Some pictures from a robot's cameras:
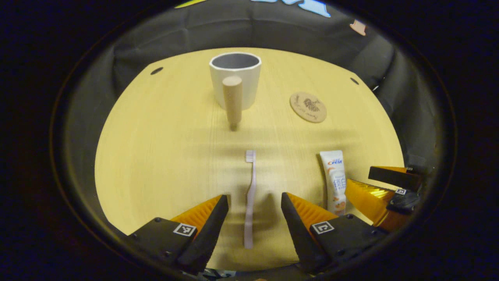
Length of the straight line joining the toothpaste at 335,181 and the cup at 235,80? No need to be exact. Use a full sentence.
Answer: Measured in 3D, the distance from the toothpaste at 335,181 to the cup at 235,80 is 23 cm.
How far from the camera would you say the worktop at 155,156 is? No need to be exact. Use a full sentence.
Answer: The distance between the lens and the worktop at 155,156 is 19 cm.
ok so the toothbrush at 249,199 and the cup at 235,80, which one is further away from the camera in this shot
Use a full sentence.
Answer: In terms of distance to the camera, between the toothbrush at 249,199 and the cup at 235,80 the larger belongs to the toothbrush.
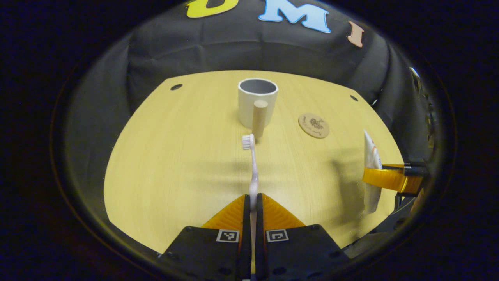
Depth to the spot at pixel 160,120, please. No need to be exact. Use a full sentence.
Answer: Measured from the camera, the spot at pixel 160,120 is 31 cm away.
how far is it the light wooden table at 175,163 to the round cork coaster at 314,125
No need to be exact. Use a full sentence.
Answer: Between the light wooden table at 175,163 and the round cork coaster at 314,125, the distance is 37 cm.
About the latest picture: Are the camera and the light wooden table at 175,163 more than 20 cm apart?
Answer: Yes.
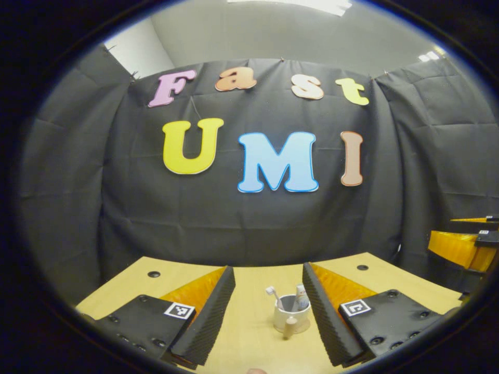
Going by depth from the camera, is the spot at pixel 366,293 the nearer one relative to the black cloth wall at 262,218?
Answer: Yes.
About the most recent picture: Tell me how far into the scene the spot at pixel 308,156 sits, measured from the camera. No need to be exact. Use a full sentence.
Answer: The z-distance from the camera to the spot at pixel 308,156 is 66 cm.
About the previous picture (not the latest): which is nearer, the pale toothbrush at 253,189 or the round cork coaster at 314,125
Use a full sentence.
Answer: When the pale toothbrush at 253,189 and the round cork coaster at 314,125 are compared by distance to the camera, the closer is the pale toothbrush.
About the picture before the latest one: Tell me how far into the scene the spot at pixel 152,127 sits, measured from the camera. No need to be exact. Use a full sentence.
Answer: The spot at pixel 152,127 has a depth from the camera of 30 cm.
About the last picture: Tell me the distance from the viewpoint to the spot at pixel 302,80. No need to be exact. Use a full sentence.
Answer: The scene depth at the spot at pixel 302,80 is 66 cm.
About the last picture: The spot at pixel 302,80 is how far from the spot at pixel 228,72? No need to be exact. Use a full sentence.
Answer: The spot at pixel 302,80 lies at a distance from the spot at pixel 228,72 of about 39 cm.
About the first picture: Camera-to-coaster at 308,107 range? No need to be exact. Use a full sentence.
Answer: From where the picture was taken, the coaster at 308,107 is about 26 cm away.
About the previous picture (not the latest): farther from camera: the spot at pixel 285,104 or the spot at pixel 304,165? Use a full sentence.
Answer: When the spot at pixel 285,104 and the spot at pixel 304,165 are compared by camera distance, the farther is the spot at pixel 285,104.
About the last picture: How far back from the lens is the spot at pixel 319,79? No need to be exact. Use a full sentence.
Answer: The spot at pixel 319,79 appears at a camera distance of 67 cm.
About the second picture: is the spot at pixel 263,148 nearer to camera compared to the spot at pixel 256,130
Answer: No.
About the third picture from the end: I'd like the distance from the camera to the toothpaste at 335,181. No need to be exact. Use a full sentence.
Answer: The photo places the toothpaste at 335,181 at a depth of 17 cm.
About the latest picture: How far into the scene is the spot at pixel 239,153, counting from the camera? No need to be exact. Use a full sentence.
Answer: The z-distance from the camera to the spot at pixel 239,153 is 69 cm.
